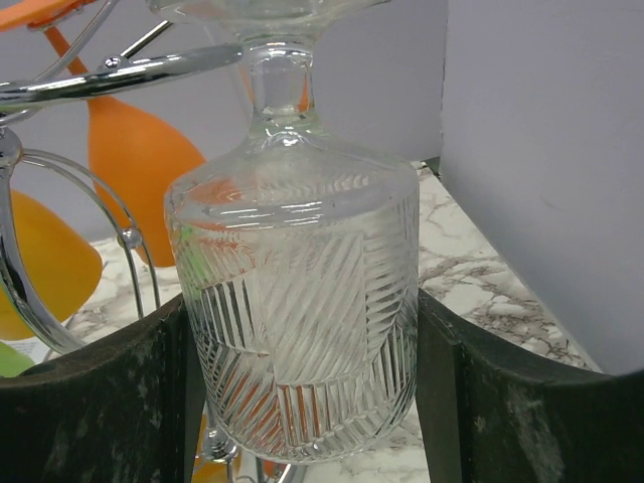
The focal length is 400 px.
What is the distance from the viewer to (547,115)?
0.404 metres

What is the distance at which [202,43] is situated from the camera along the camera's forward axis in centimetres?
49.0

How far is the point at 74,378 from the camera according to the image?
2.62 inches

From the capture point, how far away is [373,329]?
102 mm

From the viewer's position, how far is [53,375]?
69mm

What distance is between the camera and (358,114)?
23.81 inches

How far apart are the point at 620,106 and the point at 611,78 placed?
2.4 centimetres

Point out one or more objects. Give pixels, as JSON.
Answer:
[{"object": "wine glass", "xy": [292, 302]}]

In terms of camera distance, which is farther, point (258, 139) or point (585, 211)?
point (585, 211)

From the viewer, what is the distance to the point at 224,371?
0.104 metres

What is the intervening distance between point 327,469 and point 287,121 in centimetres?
32.1

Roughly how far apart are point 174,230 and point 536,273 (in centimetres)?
48.7

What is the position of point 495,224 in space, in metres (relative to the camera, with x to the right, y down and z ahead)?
(0.240, -0.028, 0.554)

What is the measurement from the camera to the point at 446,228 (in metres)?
0.536

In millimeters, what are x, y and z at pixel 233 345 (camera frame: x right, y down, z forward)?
(-23, 26, 100)

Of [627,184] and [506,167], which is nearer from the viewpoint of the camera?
[627,184]

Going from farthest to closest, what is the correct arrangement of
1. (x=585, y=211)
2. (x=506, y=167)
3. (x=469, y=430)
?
(x=506, y=167)
(x=585, y=211)
(x=469, y=430)

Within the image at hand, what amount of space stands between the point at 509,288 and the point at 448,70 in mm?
337
